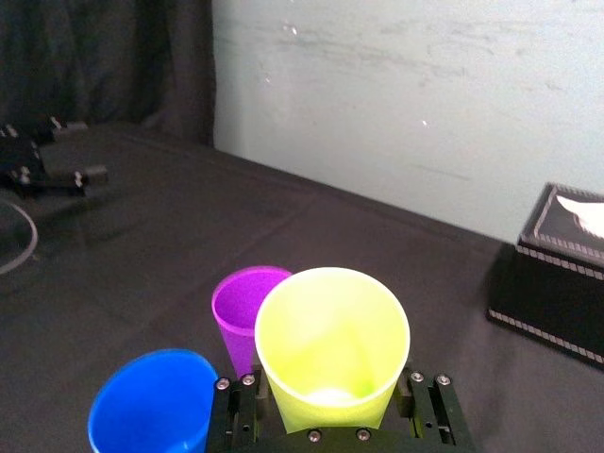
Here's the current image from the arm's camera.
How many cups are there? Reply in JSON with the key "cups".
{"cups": 3}
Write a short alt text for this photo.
A gripper holds a yellow-green cup near a purple cup and a blue cup on a black cloth.
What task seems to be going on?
Picking up or stacking cups
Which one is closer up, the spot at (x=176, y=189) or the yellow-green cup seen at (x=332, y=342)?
The yellow-green cup seen at (x=332, y=342)
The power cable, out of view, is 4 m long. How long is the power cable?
4 m
